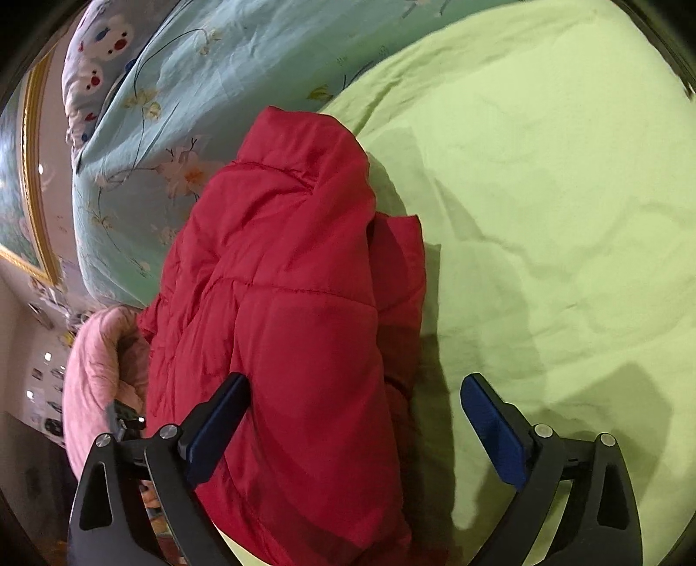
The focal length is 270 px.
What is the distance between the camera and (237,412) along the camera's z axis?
0.299 ft

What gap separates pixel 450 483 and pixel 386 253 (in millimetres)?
115

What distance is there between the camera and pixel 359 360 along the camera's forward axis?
9.5 centimetres

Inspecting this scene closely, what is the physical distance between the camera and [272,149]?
0.16 metres

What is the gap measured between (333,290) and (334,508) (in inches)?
3.23

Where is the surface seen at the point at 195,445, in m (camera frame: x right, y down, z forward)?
(-0.048, 0.045, 0.061)

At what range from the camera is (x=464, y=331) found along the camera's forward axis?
0.386 ft

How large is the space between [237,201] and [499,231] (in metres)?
0.16

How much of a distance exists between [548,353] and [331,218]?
0.11m

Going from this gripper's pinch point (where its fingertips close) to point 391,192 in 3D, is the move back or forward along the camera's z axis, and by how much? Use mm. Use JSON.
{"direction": "forward", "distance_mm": 51}

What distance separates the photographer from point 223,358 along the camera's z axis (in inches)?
4.73

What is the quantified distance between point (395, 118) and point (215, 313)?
212 mm

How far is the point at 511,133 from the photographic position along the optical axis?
11.6 cm

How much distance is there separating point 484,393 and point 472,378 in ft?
0.03

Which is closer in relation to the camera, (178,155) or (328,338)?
(328,338)

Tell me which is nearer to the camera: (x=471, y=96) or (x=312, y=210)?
(x=312, y=210)

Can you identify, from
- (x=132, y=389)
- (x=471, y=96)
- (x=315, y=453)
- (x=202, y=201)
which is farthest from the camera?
(x=132, y=389)

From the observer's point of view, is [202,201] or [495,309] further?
[202,201]

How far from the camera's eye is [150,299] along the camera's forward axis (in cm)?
56.4

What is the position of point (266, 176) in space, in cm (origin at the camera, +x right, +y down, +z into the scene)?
(-5.5, -7.8, 15.2)

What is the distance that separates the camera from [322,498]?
75 millimetres

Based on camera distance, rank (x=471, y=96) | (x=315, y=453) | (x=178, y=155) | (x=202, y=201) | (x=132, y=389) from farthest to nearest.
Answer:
(x=132, y=389) → (x=178, y=155) → (x=202, y=201) → (x=471, y=96) → (x=315, y=453)

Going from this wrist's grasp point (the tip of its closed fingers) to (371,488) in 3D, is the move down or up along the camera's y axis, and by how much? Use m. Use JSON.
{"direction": "down", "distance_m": 0.033}

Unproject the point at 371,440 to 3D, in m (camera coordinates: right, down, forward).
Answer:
(0.007, 0.052, 0.087)

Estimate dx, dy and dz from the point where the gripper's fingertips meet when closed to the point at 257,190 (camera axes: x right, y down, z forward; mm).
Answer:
(-62, -104, 23)

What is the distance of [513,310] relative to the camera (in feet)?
0.34

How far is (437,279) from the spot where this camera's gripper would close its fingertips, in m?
0.06
